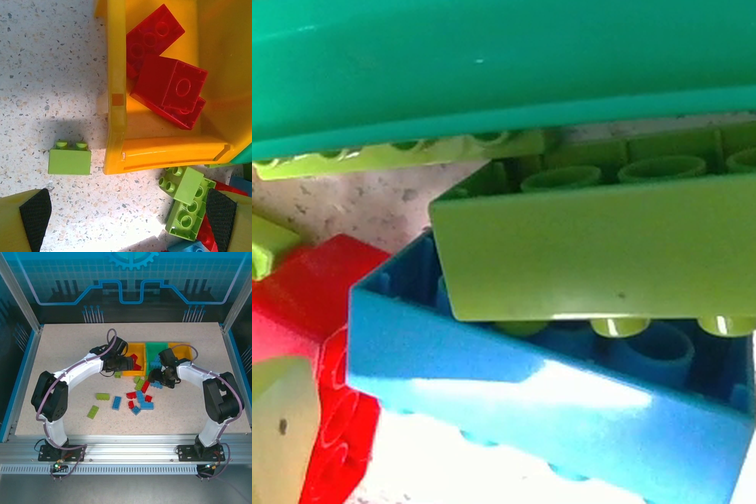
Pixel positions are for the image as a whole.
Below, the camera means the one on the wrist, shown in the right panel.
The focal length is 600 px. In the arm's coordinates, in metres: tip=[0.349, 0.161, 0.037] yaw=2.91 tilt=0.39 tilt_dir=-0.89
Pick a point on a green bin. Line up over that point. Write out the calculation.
Green bin: pixel (501, 20)
Going straight down, the gripper lands at: (542, 385)
Offset right in the image ≈ 0.002 m
Offset up in the image ≈ 0.055 m
Image right, in the arm's axes = (cos(yaw), sin(yaw)) = (cos(2.91), sin(2.91)) = (-0.973, 0.230)
Image up, in the arm's axes = (-sin(yaw), cos(yaw)) = (-0.230, -0.973)
Move = offset right × image right + offset up × image up = 0.002 × (-0.973, 0.230) + 0.055 × (-0.230, -0.973) = (-0.015, -0.053) m
New position = tip + move = (0.349, 0.161) + (-0.015, -0.053) = (0.334, 0.108) m
Distance to move = √((-0.015)² + (-0.053)²) = 0.055 m
Already lined up (within 0.02 m)? 0.055 ≥ 0.02, so no
